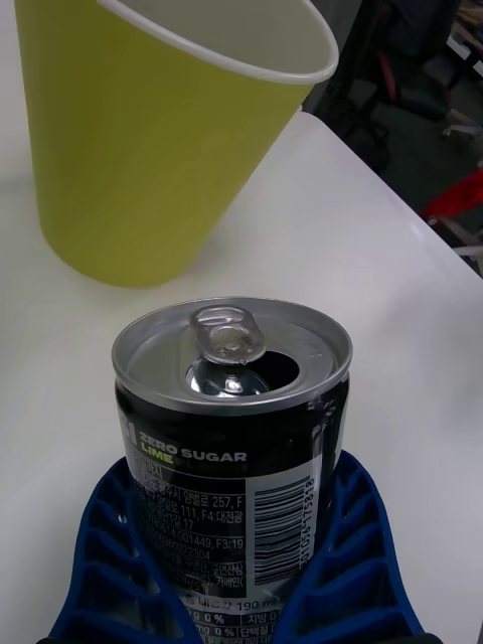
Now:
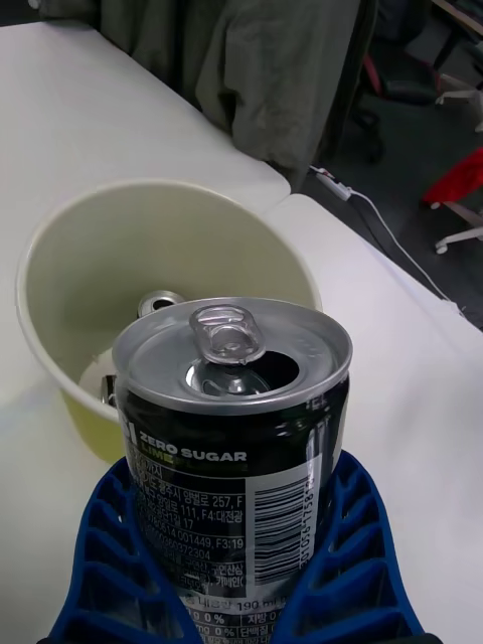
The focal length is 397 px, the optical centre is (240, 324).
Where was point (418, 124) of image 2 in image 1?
[424, 148]
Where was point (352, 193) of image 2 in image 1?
hidden
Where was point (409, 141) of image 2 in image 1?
[414, 161]
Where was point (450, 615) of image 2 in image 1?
[425, 501]
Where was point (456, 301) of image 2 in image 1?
hidden
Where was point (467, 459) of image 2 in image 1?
[456, 372]
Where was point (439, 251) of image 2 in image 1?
hidden
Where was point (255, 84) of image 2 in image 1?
out of view
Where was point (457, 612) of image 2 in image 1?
[433, 500]
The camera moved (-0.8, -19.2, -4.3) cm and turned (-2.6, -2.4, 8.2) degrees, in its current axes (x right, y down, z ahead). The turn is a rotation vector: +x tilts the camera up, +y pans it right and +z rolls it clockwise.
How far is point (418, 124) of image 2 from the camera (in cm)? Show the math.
In image 1: (424, 148)
Lens distortion: small
With the camera's turn undone = (424, 148) rotated by (2.6, 2.4, -8.2) degrees = (419, 95)
Shift in y = 95 - 124 = -29 px
Pixels from centre = 95 - 324 = -229 px
Depth = (focal length · move down - pixels from centre · move ahead) / shift = (397 · (-19.2) - (-229) · (-4.3)) / (-29) = (-7622.4 - 984.7) / (-29) = -8607.1 / (-29) = 296.8 cm
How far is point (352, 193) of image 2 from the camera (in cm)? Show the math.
In image 1: hidden, so can't triangulate
Depth by eye ≈ 223.8 cm
